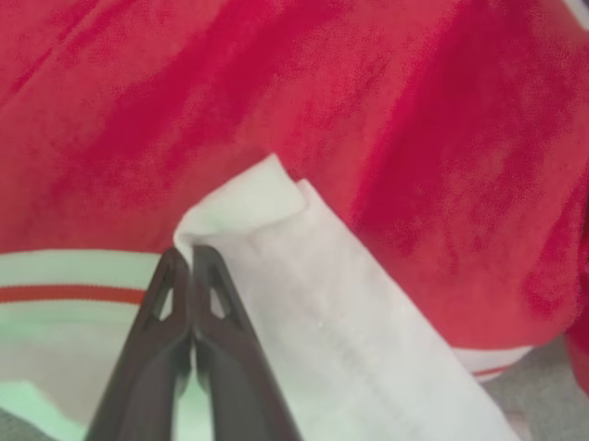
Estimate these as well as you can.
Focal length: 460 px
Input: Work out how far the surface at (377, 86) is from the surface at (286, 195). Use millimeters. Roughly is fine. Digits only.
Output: 37
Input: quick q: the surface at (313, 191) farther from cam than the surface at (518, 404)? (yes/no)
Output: no
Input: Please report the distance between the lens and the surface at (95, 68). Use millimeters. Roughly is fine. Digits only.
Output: 100
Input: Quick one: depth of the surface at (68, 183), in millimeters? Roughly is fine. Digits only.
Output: 103
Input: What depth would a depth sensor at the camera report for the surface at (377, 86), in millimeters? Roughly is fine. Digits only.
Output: 118
